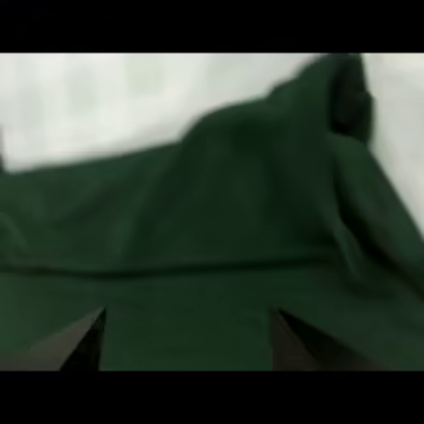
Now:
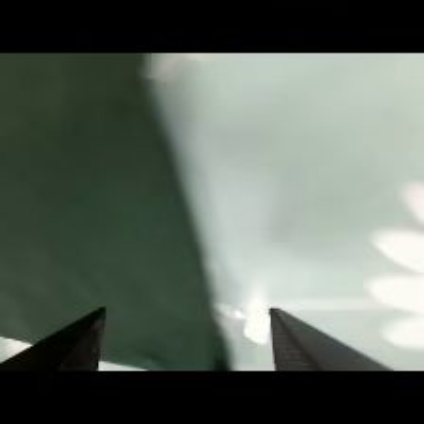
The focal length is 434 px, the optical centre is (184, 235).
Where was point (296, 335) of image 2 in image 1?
on the gripper
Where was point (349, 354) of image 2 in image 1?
on the gripper
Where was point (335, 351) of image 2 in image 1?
on the gripper
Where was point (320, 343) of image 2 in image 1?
on the gripper
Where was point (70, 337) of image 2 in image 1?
on the gripper
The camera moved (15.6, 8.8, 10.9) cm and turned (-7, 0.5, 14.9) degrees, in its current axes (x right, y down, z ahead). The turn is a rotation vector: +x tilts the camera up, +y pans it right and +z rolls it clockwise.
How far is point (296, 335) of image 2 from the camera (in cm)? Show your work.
In image 1: it moves with the camera, so can't triangulate
Depth ~ 16.3 cm
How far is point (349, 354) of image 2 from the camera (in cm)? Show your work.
In image 1: it moves with the camera, so can't triangulate
Depth ~ 14.3 cm
